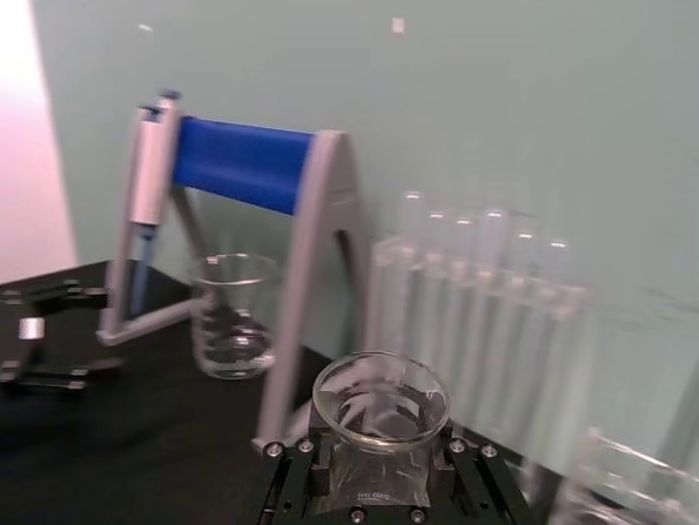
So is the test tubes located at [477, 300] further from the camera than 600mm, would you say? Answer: no
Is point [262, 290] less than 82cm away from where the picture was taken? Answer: yes
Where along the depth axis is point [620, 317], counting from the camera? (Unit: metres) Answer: roughly 0.34m
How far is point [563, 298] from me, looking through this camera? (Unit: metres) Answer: roughly 0.31m
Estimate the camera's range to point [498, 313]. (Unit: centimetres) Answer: roughly 39cm
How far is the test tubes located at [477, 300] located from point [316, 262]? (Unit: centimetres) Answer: roughly 14cm
